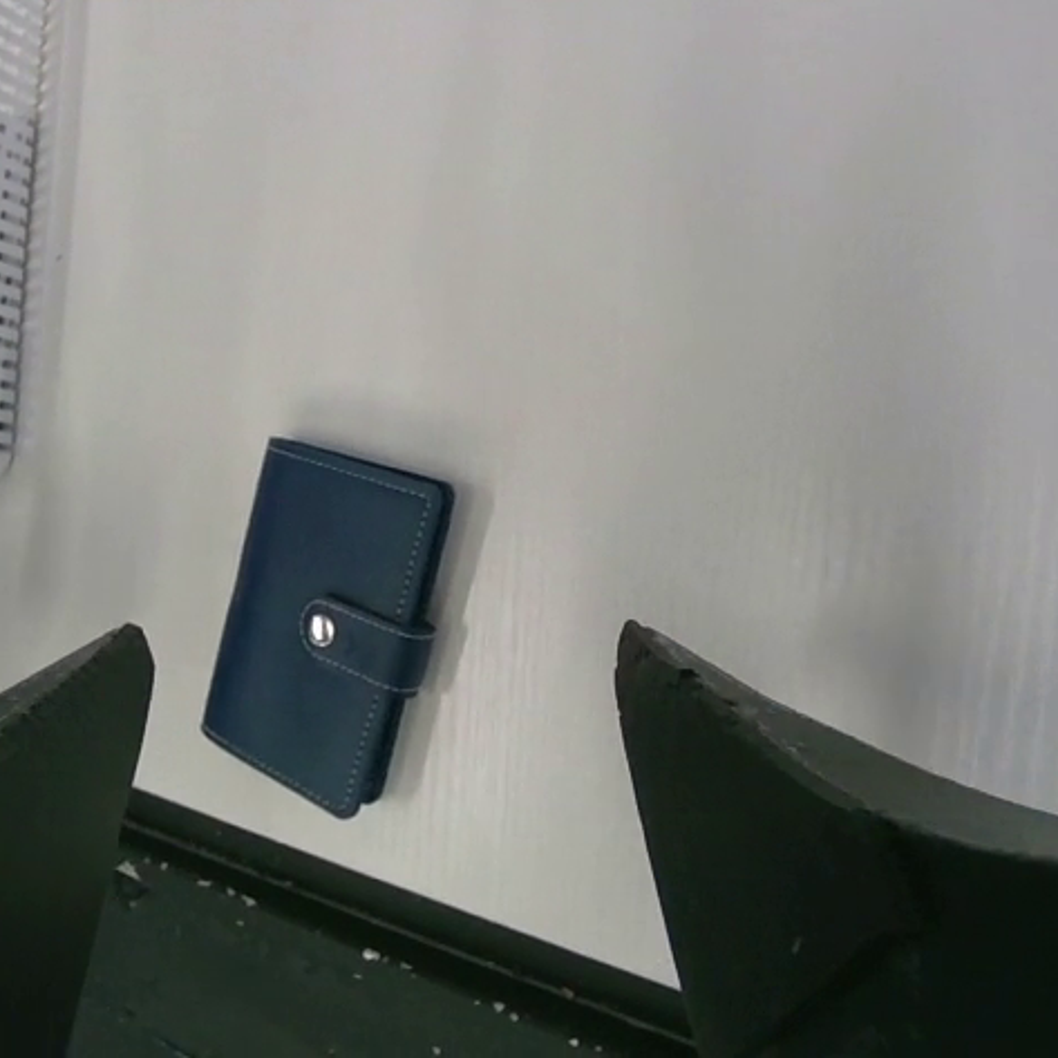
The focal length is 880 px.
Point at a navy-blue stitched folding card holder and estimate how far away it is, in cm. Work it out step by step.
Location: (327, 638)
Edges: (292, 787), (368, 463)
Apparent size = sqrt((368 - 292)^2 + (787 - 463)^2) = 333 px
True size: about 10.4 cm
Depth = focal length * true size / apparent size = 880 * 10.4 / 333 = 27.5 cm
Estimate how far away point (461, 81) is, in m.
0.271
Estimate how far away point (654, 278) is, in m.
0.231
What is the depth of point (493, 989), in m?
0.247
